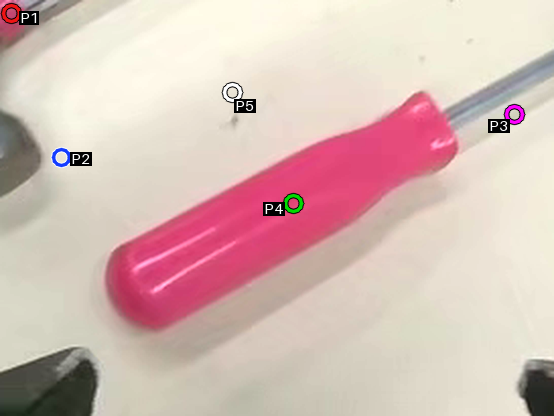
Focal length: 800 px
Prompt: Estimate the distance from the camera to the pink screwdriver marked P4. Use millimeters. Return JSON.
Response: {"answer_mm": 173}

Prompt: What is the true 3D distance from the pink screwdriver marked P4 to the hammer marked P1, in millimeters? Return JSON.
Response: {"answer_mm": 76}

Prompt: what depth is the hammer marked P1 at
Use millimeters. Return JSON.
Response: {"answer_mm": 182}

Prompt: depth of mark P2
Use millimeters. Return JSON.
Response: {"answer_mm": 185}

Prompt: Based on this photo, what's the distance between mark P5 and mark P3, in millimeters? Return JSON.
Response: {"answer_mm": 71}

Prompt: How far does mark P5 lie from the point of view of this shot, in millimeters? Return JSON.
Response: {"answer_mm": 197}

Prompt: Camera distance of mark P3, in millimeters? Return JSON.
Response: {"answer_mm": 205}

